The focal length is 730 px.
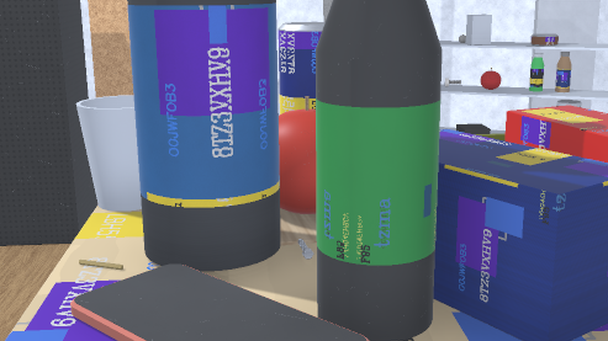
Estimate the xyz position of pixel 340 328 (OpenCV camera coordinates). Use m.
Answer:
(0.018, 0.076, 0.351)

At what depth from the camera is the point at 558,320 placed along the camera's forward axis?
0.341 m

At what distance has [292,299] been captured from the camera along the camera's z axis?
0.402 metres

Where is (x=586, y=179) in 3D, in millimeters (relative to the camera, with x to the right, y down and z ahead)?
(135, 4, 347)

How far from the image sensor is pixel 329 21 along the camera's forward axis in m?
0.336

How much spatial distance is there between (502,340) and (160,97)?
8.86 inches

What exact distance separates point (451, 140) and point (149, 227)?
0.623ft

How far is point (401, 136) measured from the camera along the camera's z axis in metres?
0.329

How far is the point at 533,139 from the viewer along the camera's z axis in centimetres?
56.8

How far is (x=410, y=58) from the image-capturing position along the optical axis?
32.1cm

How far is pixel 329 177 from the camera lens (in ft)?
1.130

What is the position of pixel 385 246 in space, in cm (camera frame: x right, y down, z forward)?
(3.8, 3.6, 34.1)

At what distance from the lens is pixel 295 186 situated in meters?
0.505

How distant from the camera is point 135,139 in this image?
1.785 ft
